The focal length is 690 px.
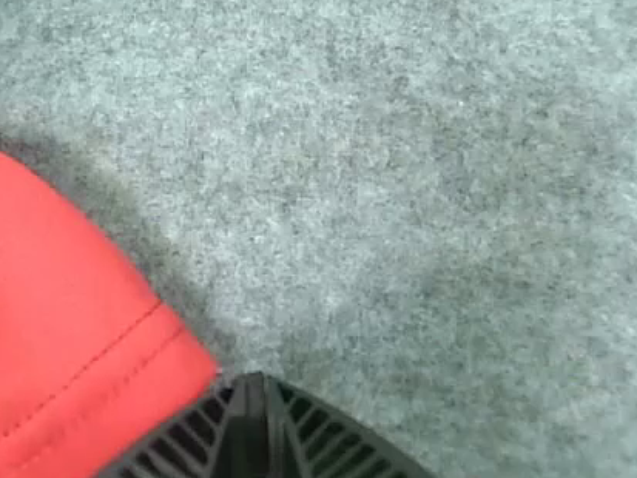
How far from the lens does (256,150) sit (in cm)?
17.0

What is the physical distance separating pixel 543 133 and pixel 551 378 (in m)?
0.061

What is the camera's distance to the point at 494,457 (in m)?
0.148

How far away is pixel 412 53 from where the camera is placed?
181 millimetres

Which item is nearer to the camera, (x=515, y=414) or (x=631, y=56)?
(x=515, y=414)

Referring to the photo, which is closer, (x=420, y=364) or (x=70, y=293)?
(x=70, y=293)

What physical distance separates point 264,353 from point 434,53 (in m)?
0.088

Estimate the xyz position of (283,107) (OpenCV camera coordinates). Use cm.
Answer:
(-0.9, -3.3, 17.5)

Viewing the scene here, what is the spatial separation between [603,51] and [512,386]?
9.1 cm

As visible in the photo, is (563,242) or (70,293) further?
(563,242)

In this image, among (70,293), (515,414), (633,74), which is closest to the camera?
(70,293)

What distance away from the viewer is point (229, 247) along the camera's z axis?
0.530 feet

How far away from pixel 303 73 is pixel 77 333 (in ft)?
0.291

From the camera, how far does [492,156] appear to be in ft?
0.565

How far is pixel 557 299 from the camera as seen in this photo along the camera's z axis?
16.0 centimetres

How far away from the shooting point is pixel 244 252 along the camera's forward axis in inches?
6.35

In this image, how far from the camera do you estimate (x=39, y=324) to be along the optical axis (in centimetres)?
12.4

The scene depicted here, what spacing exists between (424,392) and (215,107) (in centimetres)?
8.5

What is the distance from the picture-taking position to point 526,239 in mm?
165

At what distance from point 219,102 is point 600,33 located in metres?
0.100

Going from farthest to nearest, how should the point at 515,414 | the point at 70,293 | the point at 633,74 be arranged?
the point at 633,74 > the point at 515,414 > the point at 70,293

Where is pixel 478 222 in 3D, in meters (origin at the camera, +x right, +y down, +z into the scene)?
(0.038, -0.004, 0.166)

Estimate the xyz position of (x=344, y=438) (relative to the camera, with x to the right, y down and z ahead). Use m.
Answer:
(0.004, 0.030, 0.105)
